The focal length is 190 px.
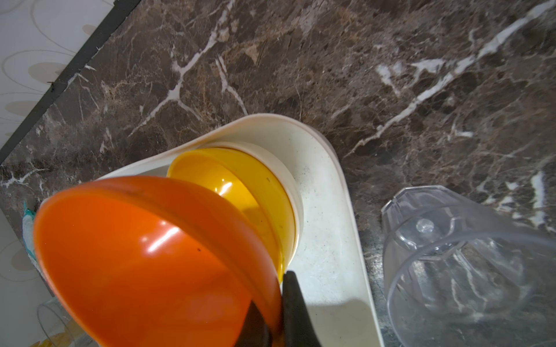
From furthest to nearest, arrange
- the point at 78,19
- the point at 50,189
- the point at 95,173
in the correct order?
the point at 50,189
the point at 95,173
the point at 78,19

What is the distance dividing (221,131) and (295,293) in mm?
94

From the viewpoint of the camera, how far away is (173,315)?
118mm

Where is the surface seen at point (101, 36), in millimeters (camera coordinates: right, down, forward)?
(-223, -161, 245)

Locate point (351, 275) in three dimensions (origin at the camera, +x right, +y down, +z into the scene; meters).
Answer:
(0.075, 0.100, 0.200)

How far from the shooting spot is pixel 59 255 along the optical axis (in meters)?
0.091

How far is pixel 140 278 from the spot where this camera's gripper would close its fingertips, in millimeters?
86

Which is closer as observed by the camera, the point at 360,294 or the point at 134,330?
the point at 134,330

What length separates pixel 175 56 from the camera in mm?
210

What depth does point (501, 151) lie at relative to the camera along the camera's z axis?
142 millimetres

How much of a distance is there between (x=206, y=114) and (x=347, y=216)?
0.586ft

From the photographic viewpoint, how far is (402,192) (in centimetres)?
16.9

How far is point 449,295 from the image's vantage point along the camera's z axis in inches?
6.96

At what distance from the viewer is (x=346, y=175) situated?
0.182 metres

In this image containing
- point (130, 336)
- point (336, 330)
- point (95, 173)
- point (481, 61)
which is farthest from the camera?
point (95, 173)

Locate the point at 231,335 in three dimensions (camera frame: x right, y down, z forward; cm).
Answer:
(-2.6, 8.5, 10.7)

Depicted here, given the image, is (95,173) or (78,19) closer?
(78,19)

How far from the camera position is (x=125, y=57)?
0.233m

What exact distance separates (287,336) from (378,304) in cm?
19.1

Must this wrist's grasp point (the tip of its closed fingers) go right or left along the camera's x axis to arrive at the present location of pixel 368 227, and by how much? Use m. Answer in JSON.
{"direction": "right", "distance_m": 0.087}

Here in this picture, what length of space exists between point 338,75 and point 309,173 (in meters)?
0.085

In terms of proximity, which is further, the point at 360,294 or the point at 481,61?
the point at 360,294

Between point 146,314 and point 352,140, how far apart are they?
18.8 centimetres

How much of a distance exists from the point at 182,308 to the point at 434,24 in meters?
0.246

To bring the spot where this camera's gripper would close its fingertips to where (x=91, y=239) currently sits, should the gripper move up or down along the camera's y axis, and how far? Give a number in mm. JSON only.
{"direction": "up", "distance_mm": 19}

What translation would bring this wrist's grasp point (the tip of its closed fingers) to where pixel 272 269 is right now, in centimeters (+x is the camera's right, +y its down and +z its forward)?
(-0.1, -1.3, -1.5)

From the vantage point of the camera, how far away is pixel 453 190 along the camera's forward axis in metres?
0.157
